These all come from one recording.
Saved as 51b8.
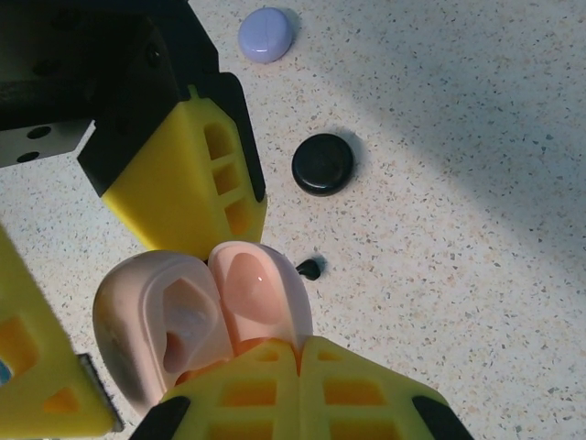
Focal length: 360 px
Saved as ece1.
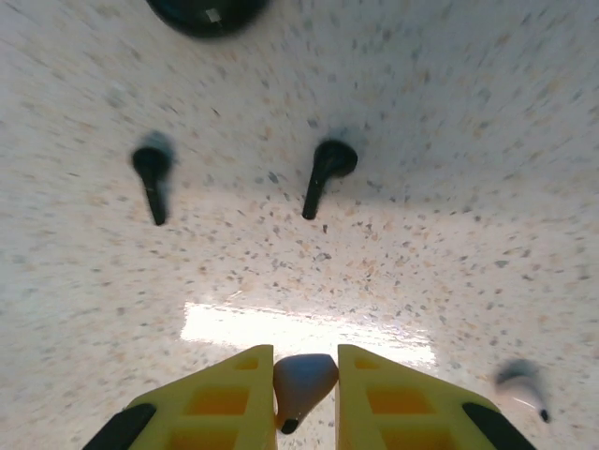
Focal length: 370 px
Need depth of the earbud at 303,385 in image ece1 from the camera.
Depth: 3.2 inches.
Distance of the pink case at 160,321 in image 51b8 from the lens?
Around 3.0 inches.
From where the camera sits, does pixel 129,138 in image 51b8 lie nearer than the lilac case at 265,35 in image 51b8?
Yep.
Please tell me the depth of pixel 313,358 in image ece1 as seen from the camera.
Close to 3.5 inches.
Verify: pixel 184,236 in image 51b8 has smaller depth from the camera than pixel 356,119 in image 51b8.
Yep.
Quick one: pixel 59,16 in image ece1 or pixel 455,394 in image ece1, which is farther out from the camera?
I think pixel 59,16 in image ece1.
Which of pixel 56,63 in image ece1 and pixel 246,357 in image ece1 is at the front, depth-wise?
Pixel 246,357 in image ece1 is closer.
